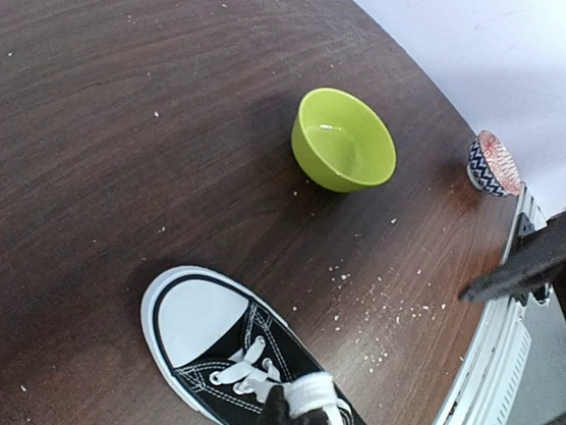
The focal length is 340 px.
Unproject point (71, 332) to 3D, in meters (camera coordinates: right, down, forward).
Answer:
(-0.145, 0.081, 0.195)

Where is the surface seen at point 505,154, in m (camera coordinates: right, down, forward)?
(0.378, -0.102, 0.494)

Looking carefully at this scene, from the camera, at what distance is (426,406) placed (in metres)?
0.293

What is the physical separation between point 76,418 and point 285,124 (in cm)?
32.8

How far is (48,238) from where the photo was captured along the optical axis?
211 millimetres

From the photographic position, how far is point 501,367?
36.1 centimetres

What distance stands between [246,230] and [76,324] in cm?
15.6

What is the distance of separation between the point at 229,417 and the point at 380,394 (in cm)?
15.5

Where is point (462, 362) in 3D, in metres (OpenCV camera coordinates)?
(0.212, 0.175, 0.339)

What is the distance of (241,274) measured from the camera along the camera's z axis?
270mm

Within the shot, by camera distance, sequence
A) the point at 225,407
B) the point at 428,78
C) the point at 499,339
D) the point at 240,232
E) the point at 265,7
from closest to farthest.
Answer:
the point at 225,407 < the point at 240,232 < the point at 499,339 < the point at 265,7 < the point at 428,78

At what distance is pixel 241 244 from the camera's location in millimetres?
281

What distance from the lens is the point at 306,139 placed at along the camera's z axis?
0.952 feet

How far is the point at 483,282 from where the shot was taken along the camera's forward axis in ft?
0.403

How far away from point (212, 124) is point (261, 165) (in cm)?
6.2

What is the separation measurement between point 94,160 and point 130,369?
0.165 metres

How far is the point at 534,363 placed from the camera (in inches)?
15.79

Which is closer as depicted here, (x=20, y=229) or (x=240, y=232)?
(x=20, y=229)

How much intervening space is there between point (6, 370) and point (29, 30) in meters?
0.330

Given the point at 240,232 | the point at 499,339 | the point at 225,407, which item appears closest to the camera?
the point at 225,407

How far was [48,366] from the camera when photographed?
0.178 meters

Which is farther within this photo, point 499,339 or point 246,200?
point 499,339

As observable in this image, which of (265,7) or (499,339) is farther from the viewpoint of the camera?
(265,7)
